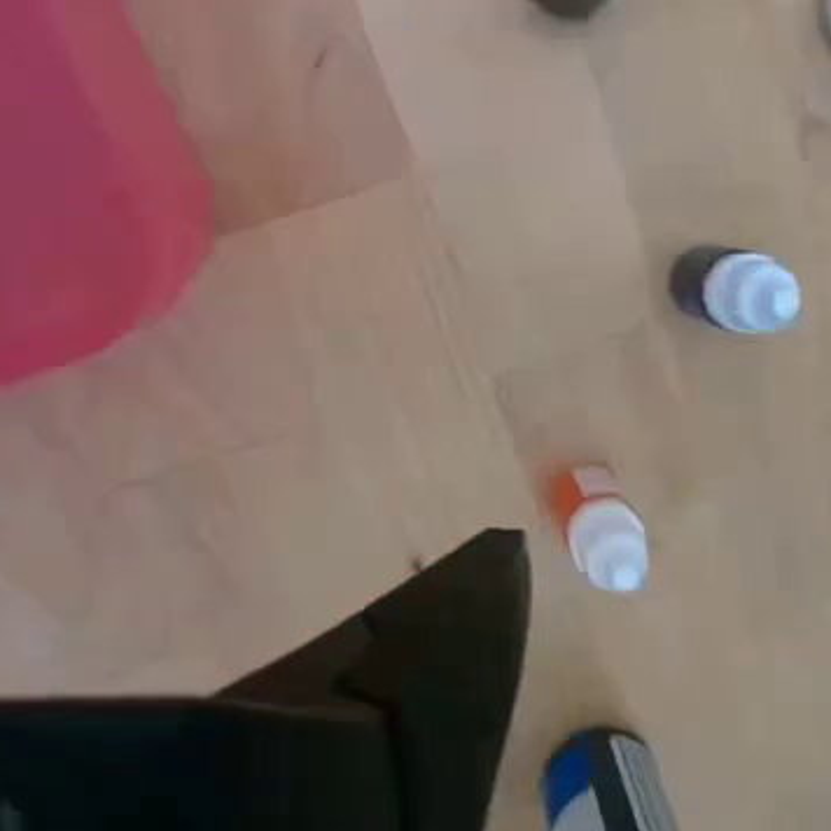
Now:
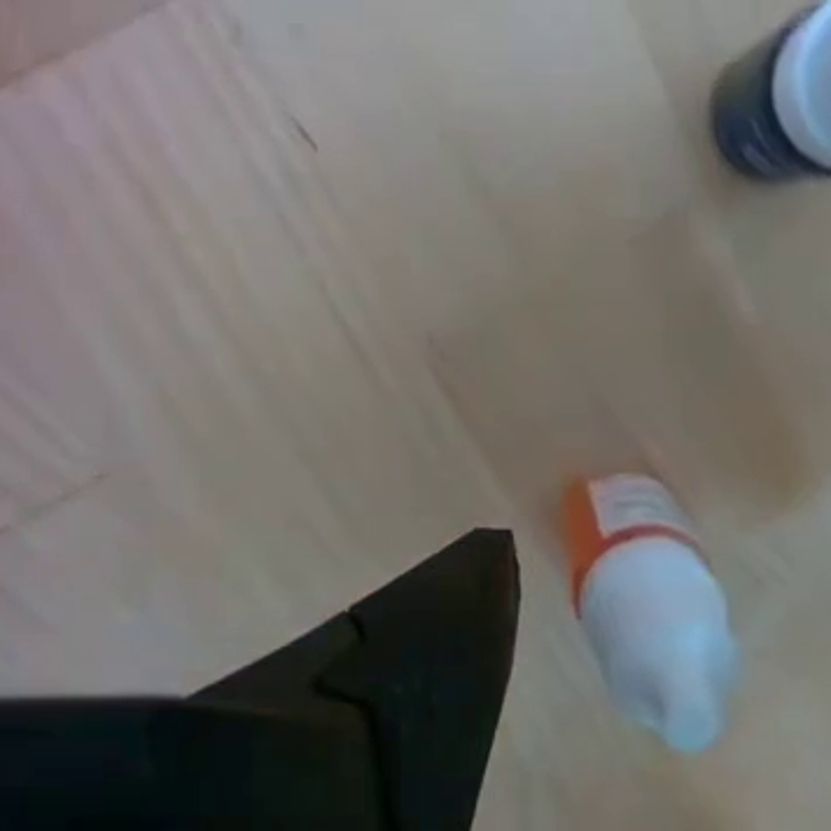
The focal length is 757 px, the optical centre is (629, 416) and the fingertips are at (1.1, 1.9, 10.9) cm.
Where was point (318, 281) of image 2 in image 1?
[442, 337]
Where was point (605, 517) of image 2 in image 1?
[584, 486]
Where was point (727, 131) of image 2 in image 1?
[677, 291]
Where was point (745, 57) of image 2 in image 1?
[693, 255]
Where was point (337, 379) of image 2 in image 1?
[441, 393]
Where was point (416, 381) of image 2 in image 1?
[485, 399]
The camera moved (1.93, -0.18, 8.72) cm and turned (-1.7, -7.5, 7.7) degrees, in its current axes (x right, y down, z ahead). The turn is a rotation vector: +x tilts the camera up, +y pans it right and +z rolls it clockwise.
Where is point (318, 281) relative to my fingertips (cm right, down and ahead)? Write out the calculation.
Same point in image 1: (442, 337)
Lens distortion: small
Without the rotation = (442, 337) rotated by (1.7, 7.5, -7.7) degrees = (534, 335)
Parallax in x = 534 - 318 = 216 px
Pixels from centre = 534 - 629 = -95 px
Depth = (focal length * move right - pixels from centre * move ahead) / parallax = (757 * 1.93 - (-95) * 8.72) / 216 = (1461.01 - (-828.4)) / 216 = 2289.41 / 216 = 10.6 cm
Right of the camera = (x - centre x) * depth / focal length = (318 - 629) * 10.6 / 757 = -4.4 cm
Down from the camera = (y - centre y) * depth / focal length = (281 - 416) * 10.6 / 757 = -1.9 cm
From the fingertips = (right, down, depth) - fingertips = (-4.4, -1.9, 10.6) - (1.1, 1.9, 10.9) = (-5.5, -3.8, -0.3) cm
If I closed now, would that point be between the fingertips? no
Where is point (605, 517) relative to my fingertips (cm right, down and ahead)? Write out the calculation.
Same point in image 1: (584, 486)
Lens distortion: small
Without the rotation = (584, 486) rotated by (1.7, 7.5, -7.7) degrees = (691, 462)
Parallax in x = 691 - 605 = 86 px
Pixels from centre = 691 - 629 = 62 px
Depth = (focal length * move right - pixels from centre * move ahead) / parallax = (757 * 1.93 - 62 * 8.72) / 86 = (1461.01 - 540.64) / 86 = 920.37 / 86 = 10.7 cm
Right of the camera = (x - centre x) * depth / focal length = (605 - 629) * 10.7 / 757 = -0.3 cm
Down from the camera = (y - centre y) * depth / focal length = (517 - 416) * 10.7 / 757 = 1.4 cm
From the fingertips = (right, down, depth) - fingertips = (-0.3, 1.4, 10.7) - (1.1, 1.9, 10.9) = (-1.4, -0.5, -0.2) cm
If I closed now, would that point be between the fingertips? yes
